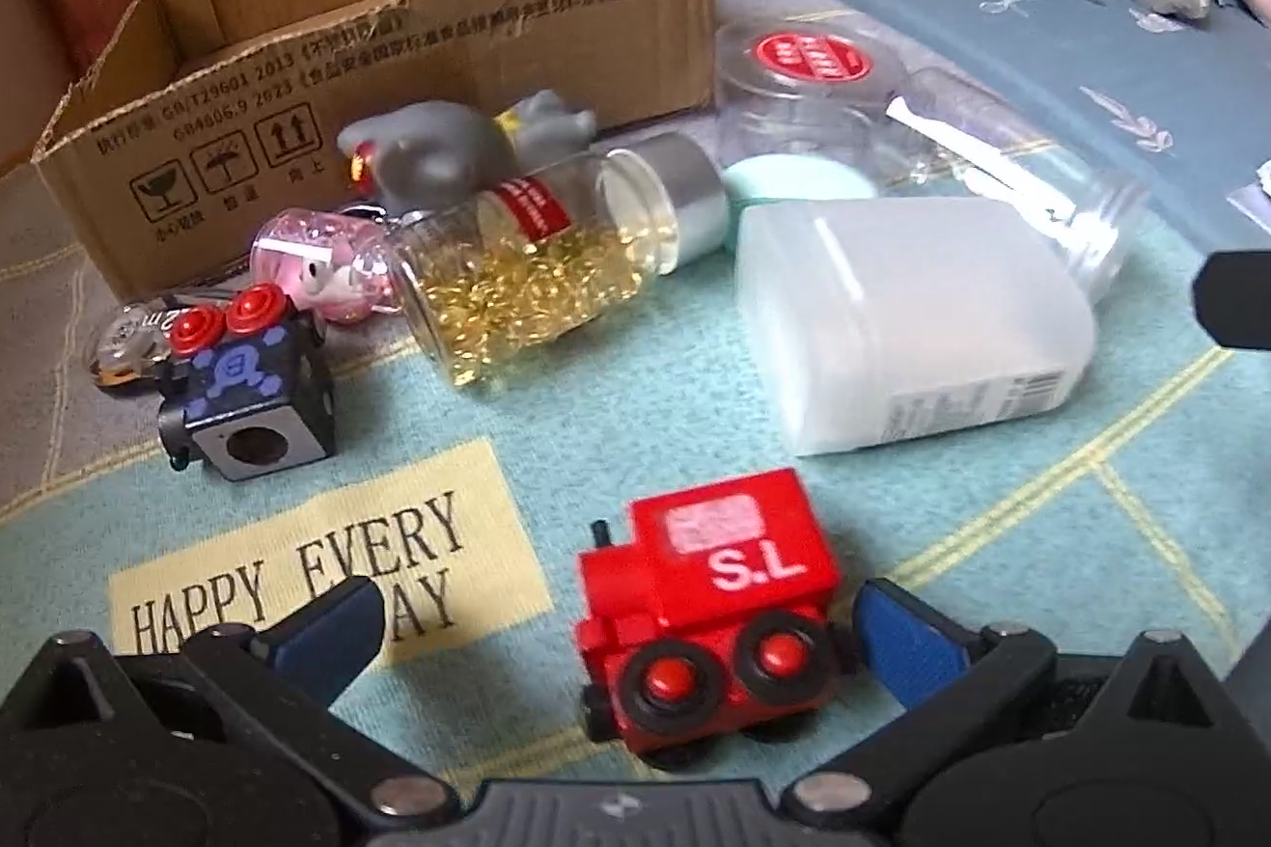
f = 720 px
Please work out how wide the red toy car is. ~5 centimeters
Compute the depth of the grey figurine at (427, 154) in camera coordinates. ~18 centimeters
What depth does the camera see the pink toy at (325, 259) at? ~20 centimeters
